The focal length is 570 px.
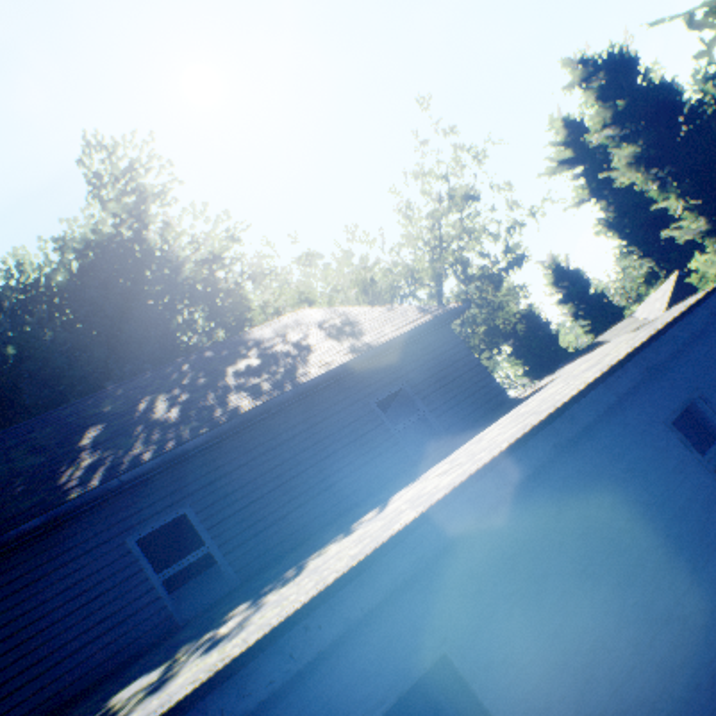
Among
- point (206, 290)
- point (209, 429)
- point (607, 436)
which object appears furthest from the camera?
point (206, 290)

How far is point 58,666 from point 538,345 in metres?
48.5

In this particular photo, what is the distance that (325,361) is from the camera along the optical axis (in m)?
12.2

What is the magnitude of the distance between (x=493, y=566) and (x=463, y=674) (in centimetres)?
96

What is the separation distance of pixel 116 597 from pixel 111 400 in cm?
678

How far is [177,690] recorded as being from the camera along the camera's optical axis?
4.01 metres

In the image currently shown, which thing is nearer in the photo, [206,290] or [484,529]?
[484,529]

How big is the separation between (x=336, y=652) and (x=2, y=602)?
6193 millimetres

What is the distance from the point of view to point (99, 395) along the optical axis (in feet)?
50.4

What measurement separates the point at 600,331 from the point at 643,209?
42.0 feet

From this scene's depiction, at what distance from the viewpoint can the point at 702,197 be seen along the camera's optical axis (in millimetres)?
23775

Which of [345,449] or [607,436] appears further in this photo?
[345,449]

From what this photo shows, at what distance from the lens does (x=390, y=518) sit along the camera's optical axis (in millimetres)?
5712

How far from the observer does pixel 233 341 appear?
17242mm

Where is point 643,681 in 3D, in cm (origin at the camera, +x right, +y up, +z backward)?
(258, -292, -474)

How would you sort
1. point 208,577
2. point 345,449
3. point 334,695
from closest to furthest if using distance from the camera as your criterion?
point 334,695, point 345,449, point 208,577

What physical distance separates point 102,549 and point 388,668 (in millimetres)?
6118

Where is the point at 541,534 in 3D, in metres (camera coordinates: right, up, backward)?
(1.80, -1.73, -5.30)

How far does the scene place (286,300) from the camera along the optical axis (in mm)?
21438

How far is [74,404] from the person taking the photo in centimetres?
1517

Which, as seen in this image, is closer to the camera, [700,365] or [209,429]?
[700,365]

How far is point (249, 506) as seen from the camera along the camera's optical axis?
978cm

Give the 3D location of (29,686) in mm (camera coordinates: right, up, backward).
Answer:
(-4277, -4342, -7658)
